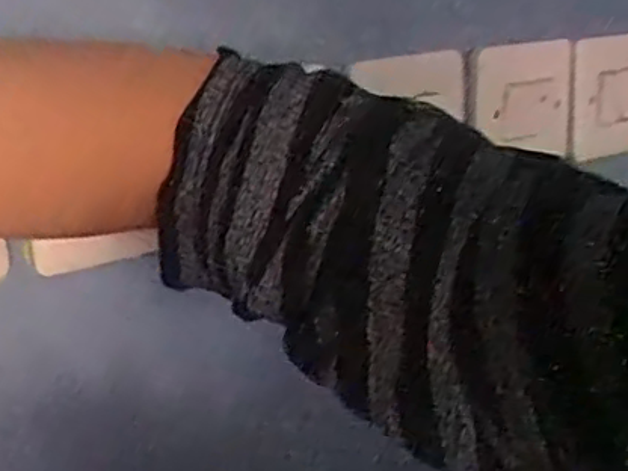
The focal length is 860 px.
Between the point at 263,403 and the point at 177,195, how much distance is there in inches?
5.82

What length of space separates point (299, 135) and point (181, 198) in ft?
0.154

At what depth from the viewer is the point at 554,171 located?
27.8 cm

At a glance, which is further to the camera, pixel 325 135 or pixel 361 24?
pixel 361 24

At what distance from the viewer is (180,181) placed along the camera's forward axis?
28.9cm

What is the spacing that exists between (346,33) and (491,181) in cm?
22.9

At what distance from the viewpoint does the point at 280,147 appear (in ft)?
0.910

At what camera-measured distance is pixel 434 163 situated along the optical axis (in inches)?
10.98

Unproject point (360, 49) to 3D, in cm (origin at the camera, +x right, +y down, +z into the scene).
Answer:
(2.7, -10.8, 50.0)

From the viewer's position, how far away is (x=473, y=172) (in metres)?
0.276

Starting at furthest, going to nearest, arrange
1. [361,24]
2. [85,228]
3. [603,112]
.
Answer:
[603,112] > [361,24] > [85,228]

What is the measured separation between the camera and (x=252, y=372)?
400 millimetres

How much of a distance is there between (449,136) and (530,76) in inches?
10.74

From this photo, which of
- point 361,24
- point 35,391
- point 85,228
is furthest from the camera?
point 361,24

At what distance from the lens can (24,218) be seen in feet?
0.958

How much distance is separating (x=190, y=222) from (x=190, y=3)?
16.6 cm

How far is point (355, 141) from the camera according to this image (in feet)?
0.917

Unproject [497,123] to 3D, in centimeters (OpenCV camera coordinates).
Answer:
(11.4, -7.0, 54.0)

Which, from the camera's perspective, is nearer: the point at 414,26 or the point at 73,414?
the point at 73,414

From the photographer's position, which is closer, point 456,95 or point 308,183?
point 308,183

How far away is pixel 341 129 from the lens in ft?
0.922

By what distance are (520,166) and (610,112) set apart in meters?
0.352

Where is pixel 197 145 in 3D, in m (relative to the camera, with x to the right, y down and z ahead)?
(-0.039, -0.030, 0.287)
